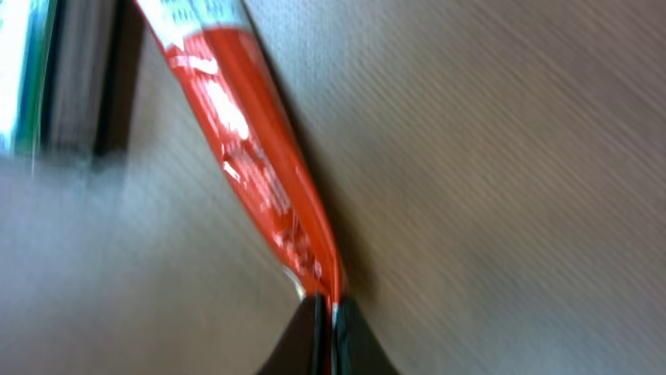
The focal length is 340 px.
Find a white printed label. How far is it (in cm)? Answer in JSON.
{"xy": [179, 19], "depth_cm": 10.1}
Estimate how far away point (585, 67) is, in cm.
9.7
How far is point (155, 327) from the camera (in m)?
0.128
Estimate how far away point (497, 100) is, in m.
0.102
